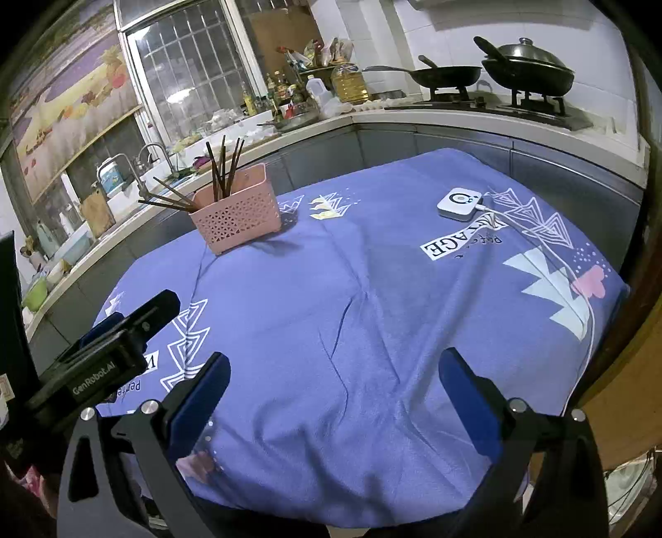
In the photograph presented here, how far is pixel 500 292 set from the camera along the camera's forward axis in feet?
0.82

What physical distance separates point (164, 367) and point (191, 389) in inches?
11.90

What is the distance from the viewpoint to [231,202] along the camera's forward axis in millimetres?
410

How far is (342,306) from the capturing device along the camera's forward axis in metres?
0.30

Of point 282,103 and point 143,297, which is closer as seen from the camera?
point 143,297

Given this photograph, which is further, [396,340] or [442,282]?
[442,282]

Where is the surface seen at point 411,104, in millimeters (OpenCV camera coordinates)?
(307, -704, 784)

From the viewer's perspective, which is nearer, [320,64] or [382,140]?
[382,140]

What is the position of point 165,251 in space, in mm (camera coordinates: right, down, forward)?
(-480, -92, 615)

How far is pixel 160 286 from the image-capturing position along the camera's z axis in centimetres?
45.9

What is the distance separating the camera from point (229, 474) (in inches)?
7.22

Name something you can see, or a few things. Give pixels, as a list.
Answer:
- chopsticks (224, 166)

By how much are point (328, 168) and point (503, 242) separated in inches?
35.71

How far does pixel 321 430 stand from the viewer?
20.4 cm

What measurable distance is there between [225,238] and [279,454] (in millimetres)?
388

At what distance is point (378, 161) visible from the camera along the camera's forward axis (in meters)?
1.00

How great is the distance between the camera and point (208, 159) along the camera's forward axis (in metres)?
1.07

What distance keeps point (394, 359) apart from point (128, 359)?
219 millimetres
